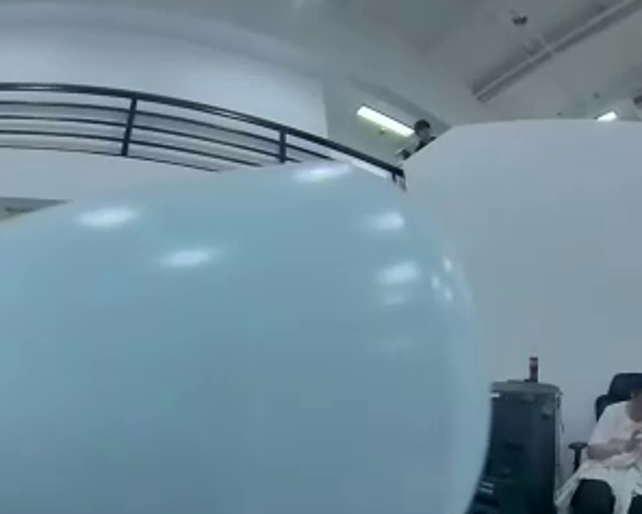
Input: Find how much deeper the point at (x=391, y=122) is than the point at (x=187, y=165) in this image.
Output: The gap is 257 centimeters.
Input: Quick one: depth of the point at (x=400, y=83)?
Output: It's roughly 431 centimeters from the lens.
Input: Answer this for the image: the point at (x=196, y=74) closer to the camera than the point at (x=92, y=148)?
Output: No.
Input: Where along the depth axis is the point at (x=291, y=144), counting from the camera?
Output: I'd say 329 centimeters.
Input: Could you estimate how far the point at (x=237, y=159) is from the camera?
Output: Its depth is about 291 centimeters.
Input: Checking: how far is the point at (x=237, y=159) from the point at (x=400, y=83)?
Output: roughly 260 centimeters
